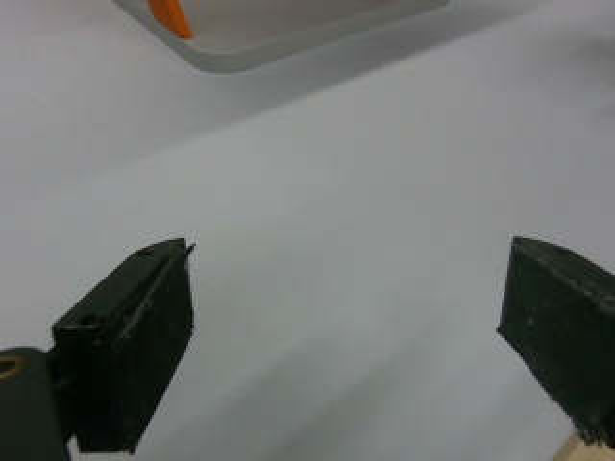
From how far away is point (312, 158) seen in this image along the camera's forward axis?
8.01 inches

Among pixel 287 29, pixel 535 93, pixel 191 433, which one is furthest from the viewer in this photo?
pixel 287 29

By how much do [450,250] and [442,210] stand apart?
2.3 centimetres

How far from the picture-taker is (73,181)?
18.3 centimetres

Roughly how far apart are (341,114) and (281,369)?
0.488 ft

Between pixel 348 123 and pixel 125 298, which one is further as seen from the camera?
pixel 348 123

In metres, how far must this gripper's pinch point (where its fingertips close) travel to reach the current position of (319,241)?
0.06

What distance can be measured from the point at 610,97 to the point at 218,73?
0.818ft

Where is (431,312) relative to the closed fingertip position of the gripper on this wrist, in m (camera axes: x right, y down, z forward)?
(0.033, 0.022, 0.036)

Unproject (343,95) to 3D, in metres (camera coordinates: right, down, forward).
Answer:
(0.021, -0.080, 0.245)

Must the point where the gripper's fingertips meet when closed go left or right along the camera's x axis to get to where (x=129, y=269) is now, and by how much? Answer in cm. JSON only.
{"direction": "left", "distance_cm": 4.5}

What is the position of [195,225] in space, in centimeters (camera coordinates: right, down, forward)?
(-4.6, -0.2, 17.0)

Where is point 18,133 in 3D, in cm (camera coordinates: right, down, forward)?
(-14.1, -4.7, 20.4)

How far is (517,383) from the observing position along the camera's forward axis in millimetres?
133

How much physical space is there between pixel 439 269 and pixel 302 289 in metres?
0.05

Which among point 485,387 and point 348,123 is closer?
point 485,387

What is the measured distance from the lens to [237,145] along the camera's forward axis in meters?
0.21

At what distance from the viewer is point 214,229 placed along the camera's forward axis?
16.9 centimetres

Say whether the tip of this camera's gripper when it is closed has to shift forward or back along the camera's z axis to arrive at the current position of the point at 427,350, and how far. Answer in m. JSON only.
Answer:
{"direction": "forward", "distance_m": 0.025}

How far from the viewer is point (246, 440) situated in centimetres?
11.7

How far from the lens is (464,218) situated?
0.18 meters

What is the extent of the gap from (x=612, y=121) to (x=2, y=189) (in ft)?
1.05

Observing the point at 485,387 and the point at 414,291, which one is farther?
the point at 414,291

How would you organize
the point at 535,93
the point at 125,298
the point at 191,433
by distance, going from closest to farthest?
1. the point at 125,298
2. the point at 191,433
3. the point at 535,93

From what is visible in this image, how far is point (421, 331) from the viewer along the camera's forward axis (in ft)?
0.47

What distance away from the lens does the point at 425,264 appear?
0.537ft
